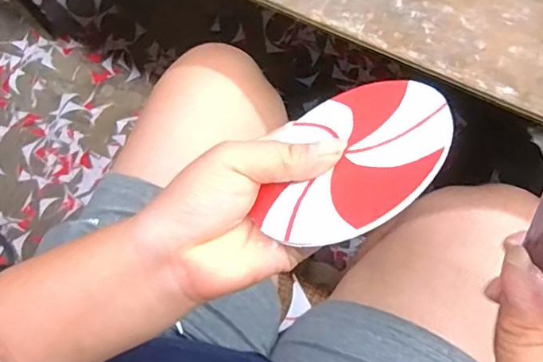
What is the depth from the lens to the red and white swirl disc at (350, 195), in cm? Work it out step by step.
Edges: (252, 222), (449, 106)
Real size across the line of sight ≈ 10.6 cm
Apparent size = √((449 − 252)² + (222 − 106)²) = 229 px
Focal length ≈ 520 px
Distance = focal length × real size / apparent size = 520 × 10.6 / 229 = 24.1 cm
